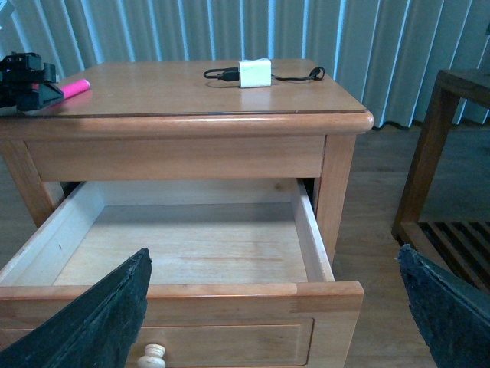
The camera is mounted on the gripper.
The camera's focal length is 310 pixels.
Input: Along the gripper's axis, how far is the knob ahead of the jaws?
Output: ~86 mm
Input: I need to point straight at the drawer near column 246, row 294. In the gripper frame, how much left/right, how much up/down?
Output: Left 8 mm and down 130 mm
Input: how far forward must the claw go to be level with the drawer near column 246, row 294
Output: ~95 mm
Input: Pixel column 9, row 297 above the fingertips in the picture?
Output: No
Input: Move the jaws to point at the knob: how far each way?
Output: Left 93 mm and down 199 mm
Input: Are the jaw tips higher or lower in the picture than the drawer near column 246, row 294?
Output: Higher
